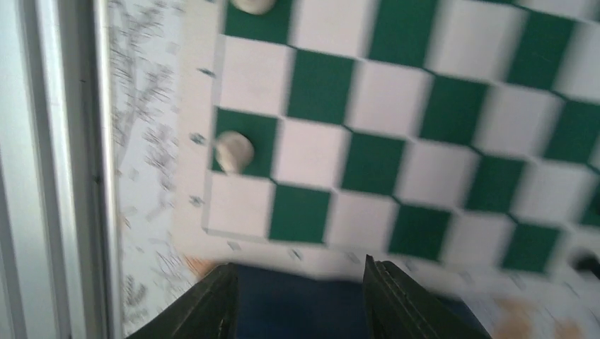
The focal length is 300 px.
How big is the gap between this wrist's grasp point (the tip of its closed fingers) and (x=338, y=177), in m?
0.09

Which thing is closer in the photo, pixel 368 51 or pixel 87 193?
pixel 368 51

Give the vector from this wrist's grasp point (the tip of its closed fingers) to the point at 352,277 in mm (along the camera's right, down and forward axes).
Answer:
(31, 34, 100)

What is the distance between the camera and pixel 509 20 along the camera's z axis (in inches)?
6.07

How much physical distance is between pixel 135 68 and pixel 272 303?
149 millimetres

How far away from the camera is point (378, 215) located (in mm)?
184

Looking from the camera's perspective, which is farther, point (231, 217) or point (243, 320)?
point (231, 217)

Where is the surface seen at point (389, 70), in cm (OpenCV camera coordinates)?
(4.7, -5.4, 16.1)

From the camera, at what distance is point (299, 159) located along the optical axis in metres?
0.17

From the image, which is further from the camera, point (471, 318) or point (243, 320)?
point (471, 318)

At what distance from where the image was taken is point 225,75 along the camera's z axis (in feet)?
0.53

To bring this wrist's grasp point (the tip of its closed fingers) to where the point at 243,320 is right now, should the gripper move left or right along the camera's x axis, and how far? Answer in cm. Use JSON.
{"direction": "left", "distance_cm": 3.2}

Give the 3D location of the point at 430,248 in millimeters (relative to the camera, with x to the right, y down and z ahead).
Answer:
(81, 48, 190)

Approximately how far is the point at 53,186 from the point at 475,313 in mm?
281

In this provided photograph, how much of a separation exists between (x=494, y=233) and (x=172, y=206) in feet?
0.65

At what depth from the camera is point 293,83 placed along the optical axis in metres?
0.16

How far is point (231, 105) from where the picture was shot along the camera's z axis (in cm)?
16.6

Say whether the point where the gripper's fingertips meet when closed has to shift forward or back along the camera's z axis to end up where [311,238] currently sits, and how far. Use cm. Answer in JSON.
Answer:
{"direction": "forward", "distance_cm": 9.2}

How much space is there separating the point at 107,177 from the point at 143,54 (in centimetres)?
7.5

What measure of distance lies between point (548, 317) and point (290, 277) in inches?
7.11

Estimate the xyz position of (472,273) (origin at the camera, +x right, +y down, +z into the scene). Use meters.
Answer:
(0.111, 0.066, 0.195)

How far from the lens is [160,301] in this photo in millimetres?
202

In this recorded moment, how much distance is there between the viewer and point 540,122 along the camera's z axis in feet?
0.55

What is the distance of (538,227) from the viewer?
0.19 metres

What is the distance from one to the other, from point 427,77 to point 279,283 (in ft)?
0.48
